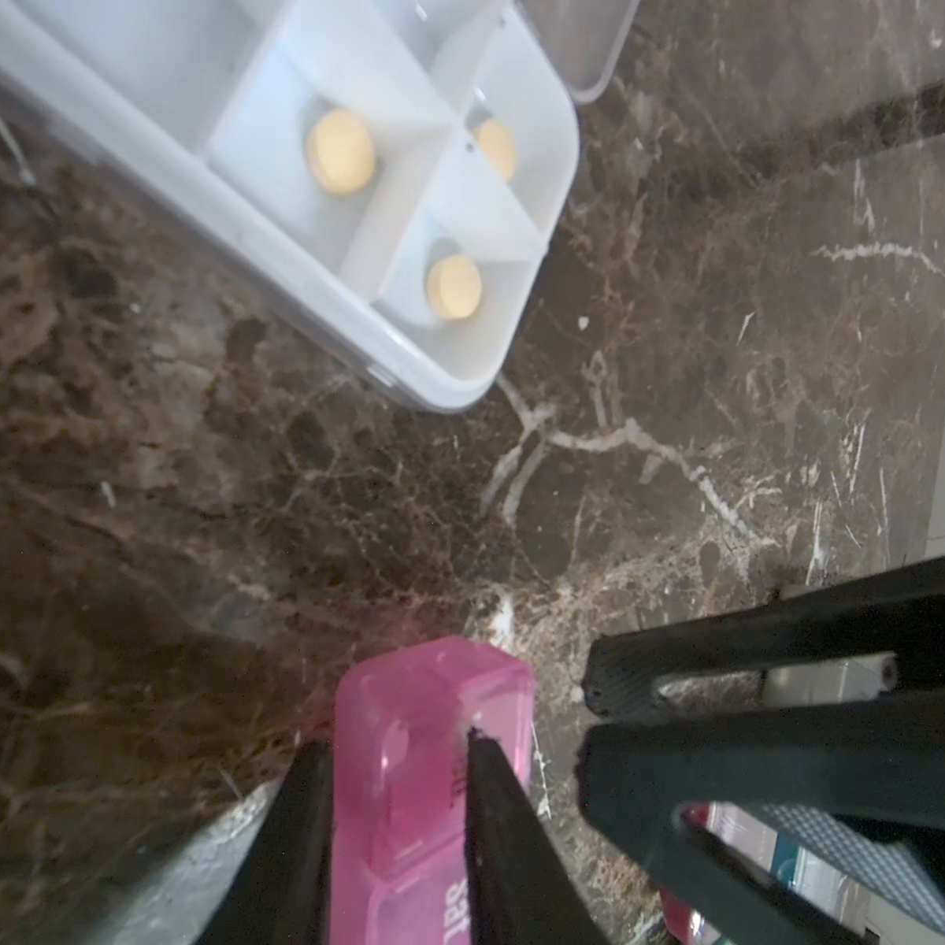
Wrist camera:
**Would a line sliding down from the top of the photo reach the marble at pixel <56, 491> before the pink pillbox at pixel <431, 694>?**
yes

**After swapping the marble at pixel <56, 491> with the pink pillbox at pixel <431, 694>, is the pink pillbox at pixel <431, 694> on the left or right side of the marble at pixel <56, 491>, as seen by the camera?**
left

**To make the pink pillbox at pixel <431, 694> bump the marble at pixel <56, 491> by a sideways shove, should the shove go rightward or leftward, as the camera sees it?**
leftward

